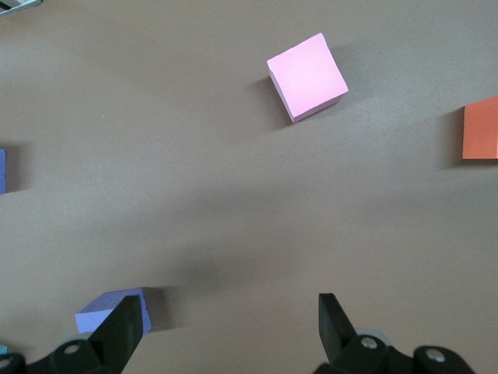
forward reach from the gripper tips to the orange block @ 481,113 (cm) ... 15
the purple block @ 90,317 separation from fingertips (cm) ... 28
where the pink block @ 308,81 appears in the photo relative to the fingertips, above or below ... above
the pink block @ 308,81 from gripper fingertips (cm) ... 22
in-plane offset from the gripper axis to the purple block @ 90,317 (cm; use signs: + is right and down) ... -18, +11
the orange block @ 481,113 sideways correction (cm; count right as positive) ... +25
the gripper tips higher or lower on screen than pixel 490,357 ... higher
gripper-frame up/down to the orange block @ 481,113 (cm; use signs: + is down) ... -12
